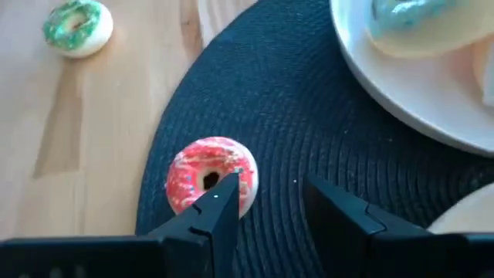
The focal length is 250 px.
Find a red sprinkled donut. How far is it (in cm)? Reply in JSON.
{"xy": [214, 157], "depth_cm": 13.3}
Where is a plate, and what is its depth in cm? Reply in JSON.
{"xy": [426, 89], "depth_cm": 14.4}
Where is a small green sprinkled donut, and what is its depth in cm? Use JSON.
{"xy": [78, 26], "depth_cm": 19.2}
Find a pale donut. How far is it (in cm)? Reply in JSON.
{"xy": [417, 28], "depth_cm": 11.9}
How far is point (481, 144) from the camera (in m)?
0.114
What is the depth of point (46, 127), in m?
0.176
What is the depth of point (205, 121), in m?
0.163
